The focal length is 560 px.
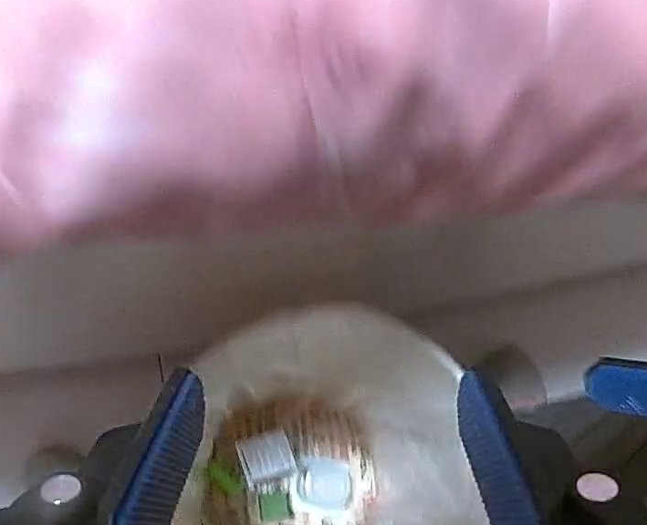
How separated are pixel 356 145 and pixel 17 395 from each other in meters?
0.57

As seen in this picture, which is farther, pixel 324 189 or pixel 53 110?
pixel 324 189

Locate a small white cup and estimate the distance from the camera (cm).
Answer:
(324, 484), 57.5 cm

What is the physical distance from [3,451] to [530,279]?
68.1 cm

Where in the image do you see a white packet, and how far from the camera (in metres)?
(265, 454), 0.546 metres

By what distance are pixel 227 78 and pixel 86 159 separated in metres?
0.04

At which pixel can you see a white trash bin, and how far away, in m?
(411,365), 0.390 m

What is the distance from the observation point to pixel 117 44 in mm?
115

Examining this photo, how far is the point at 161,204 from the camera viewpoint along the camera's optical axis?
13.5cm

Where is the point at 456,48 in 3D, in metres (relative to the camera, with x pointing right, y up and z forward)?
(0.036, 0.058, 0.140)

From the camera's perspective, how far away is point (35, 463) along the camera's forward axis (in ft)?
1.75

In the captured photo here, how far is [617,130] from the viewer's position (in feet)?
0.57

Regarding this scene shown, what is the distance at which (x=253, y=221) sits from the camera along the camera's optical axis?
15.4cm

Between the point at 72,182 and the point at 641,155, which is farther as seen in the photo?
the point at 641,155

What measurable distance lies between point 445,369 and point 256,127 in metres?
0.27

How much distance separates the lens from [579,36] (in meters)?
0.15

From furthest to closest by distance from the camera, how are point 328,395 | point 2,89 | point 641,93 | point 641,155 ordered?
point 328,395 → point 641,155 → point 641,93 → point 2,89

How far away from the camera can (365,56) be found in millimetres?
133

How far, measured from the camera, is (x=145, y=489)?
0.08 meters

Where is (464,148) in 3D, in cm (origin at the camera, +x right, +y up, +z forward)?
(4.3, 3.5, 16.4)

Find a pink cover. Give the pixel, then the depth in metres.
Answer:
[237, 0], 0.120 metres
